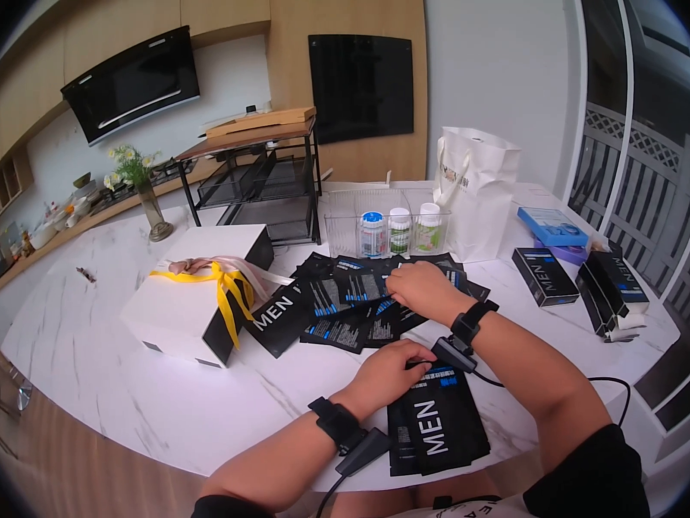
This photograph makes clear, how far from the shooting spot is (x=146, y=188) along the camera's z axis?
64.3cm

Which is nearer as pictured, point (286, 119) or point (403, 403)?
point (403, 403)

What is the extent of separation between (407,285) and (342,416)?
7.80 inches

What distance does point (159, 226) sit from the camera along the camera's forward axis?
71.4 cm

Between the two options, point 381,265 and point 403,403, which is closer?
point 403,403

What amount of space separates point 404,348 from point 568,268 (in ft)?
1.496

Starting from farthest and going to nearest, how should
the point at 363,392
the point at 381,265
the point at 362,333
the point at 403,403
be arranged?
the point at 381,265
the point at 362,333
the point at 403,403
the point at 363,392

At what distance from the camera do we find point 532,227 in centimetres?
58.0

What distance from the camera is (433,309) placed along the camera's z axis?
0.338 metres

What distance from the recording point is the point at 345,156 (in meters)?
1.486

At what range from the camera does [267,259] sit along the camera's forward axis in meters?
0.555

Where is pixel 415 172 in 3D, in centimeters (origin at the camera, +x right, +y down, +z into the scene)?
(39.6, -48.7, 140.4)

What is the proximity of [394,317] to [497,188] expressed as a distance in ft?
1.031

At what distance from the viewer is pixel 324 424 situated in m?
0.240

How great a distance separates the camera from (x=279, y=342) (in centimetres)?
40.4

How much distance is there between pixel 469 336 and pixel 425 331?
115 mm

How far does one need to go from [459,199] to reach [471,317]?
28.2 centimetres

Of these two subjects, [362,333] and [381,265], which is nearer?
[362,333]

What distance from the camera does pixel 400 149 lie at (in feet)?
4.881

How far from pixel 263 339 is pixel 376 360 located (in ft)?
0.639

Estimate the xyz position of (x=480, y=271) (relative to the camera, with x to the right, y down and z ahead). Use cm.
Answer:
(28.3, 2.8, 50.6)

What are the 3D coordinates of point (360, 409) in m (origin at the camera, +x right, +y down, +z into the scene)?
(0.017, 0.168, 0.261)

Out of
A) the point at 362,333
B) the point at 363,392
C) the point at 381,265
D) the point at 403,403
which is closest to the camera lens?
the point at 363,392
